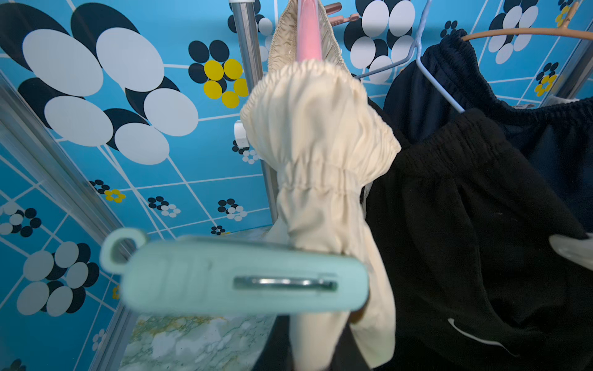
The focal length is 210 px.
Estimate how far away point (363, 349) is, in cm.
8.2
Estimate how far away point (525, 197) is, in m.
0.156
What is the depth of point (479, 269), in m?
0.162
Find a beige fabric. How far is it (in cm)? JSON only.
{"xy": [355, 151], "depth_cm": 7.7}
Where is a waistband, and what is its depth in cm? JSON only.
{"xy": [468, 142], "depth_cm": 17.7}
